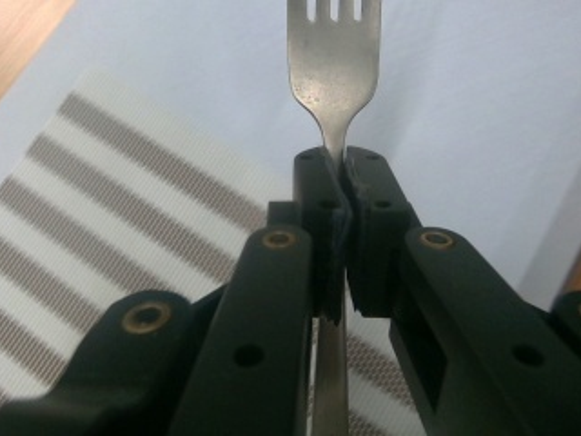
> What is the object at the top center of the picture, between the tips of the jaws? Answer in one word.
Fork
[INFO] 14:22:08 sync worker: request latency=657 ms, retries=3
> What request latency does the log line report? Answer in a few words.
657 ms
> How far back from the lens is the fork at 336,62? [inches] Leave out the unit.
4
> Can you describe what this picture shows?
A black robotic gripper holds a metal fork above a pale surface and a striped woven mat.
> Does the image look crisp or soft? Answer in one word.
Soft
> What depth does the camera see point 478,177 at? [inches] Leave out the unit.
6
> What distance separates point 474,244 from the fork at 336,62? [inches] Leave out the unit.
3
